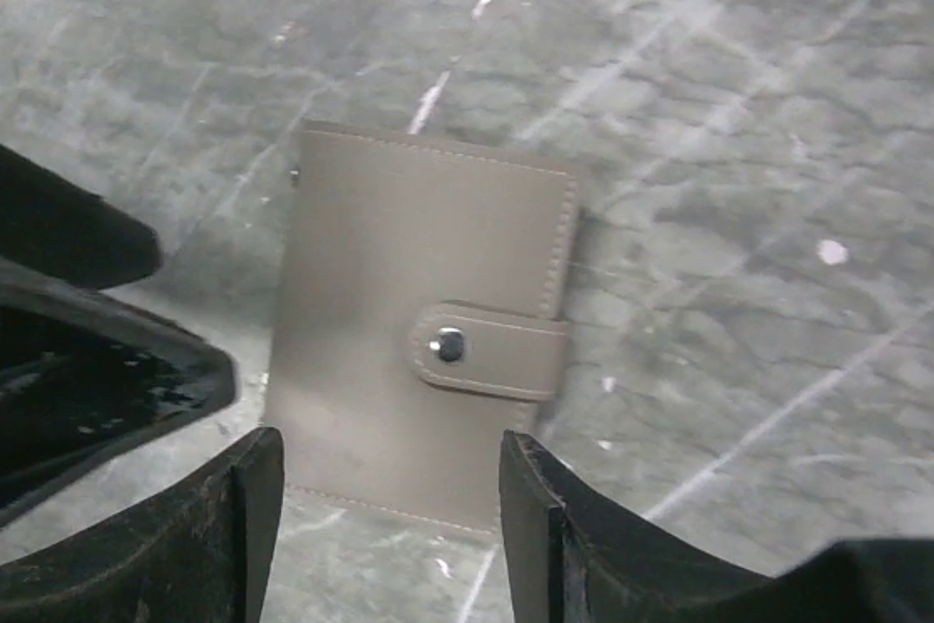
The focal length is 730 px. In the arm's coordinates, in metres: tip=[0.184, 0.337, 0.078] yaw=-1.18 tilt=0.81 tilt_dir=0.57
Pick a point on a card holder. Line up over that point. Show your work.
Card holder: pixel (417, 334)
Where the gripper would land: (433, 413)
Offset right in the image: about -0.003 m
Offset up in the image: about 0.023 m
Image right, in the arm's axes = (cos(yaw), sin(yaw)) = (cos(-1.18), sin(-1.18)) = (0.381, -0.925)
Image up, in the arm's axes = (-sin(yaw), cos(yaw)) = (0.925, 0.381)
Move = offset right * image right + offset up * image up = -0.003 * (0.381, -0.925) + 0.023 * (0.925, 0.381) = (0.020, 0.012) m
Target = tip + move = (0.184, 0.337) + (0.020, 0.012) = (0.204, 0.349) m
Distance to move = sqrt(0.020^2 + 0.012^2) = 0.023 m
Already lined up (within 0.02 m)? 0.023 >= 0.02, so no
